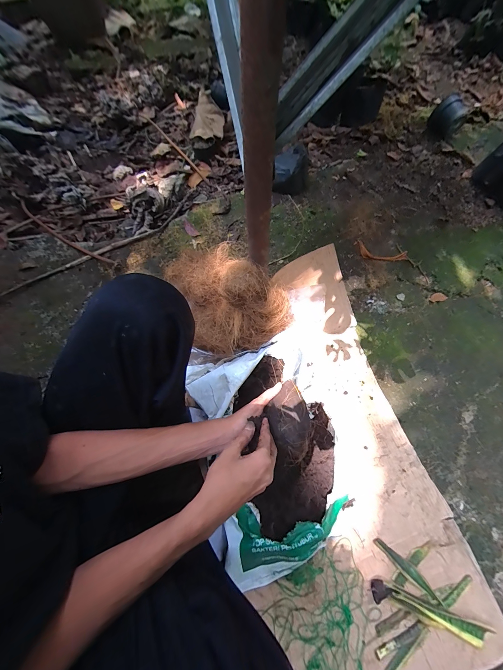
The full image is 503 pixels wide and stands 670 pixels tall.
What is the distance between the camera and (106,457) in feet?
1.076

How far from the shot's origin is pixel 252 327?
0.586m

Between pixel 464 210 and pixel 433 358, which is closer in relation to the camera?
pixel 433 358

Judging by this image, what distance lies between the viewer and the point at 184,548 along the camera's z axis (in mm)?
289

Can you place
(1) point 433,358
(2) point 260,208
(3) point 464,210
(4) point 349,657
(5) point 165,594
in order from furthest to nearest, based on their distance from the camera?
(3) point 464,210, (1) point 433,358, (4) point 349,657, (2) point 260,208, (5) point 165,594

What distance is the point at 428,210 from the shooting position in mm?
931

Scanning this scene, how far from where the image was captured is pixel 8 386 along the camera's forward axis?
0.297 metres

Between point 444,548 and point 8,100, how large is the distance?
2.523 metres

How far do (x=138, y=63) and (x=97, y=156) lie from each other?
71.0 cm

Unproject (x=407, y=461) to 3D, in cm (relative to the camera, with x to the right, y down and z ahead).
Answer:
(38.2, 31.1, 62.1)

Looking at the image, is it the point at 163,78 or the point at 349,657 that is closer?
the point at 349,657

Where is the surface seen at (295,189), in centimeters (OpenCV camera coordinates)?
(15.3, -50.3, 87.5)

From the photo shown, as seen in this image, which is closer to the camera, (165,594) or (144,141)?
(165,594)

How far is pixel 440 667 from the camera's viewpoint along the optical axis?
49.8cm

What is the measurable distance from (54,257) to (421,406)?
3.823ft

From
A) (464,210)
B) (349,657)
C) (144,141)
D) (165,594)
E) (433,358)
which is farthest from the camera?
(144,141)

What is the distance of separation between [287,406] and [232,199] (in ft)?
2.488

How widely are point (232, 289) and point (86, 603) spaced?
1.534ft

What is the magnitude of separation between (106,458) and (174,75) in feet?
6.078

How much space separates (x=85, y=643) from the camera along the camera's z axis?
0.248 meters

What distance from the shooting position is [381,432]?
64.5 cm

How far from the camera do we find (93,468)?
32.2cm

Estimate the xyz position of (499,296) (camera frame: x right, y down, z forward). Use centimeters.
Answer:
(80.8, -12.5, 82.6)
